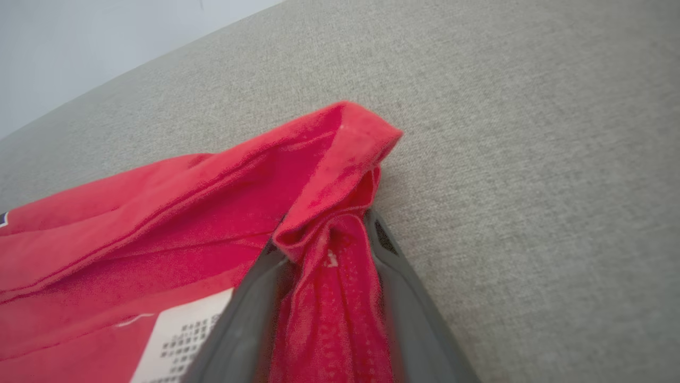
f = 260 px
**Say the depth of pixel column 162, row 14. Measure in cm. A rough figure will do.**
It's about 42 cm away.

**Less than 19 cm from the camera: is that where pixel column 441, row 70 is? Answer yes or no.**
Yes

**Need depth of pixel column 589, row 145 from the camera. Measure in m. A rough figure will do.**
Roughly 0.09 m.

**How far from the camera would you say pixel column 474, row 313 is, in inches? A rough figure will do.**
3 in.

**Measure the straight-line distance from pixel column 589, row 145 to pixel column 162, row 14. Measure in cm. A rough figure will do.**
Approximately 60 cm.

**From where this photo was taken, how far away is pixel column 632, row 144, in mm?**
It's about 87 mm away.

